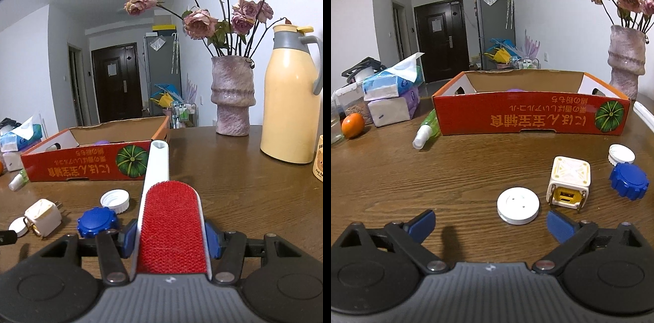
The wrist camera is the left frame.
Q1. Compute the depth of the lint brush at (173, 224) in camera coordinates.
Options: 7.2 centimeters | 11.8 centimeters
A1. 11.8 centimeters

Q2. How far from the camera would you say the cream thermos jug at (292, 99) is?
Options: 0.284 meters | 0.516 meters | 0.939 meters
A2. 0.284 meters

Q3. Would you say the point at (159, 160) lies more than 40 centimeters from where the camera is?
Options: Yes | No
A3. No

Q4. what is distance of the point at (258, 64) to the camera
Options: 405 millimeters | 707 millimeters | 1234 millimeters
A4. 707 millimeters

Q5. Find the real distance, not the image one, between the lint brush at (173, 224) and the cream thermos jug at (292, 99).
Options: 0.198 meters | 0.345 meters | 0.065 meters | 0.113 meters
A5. 0.345 meters

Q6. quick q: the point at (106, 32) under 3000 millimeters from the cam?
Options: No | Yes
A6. No

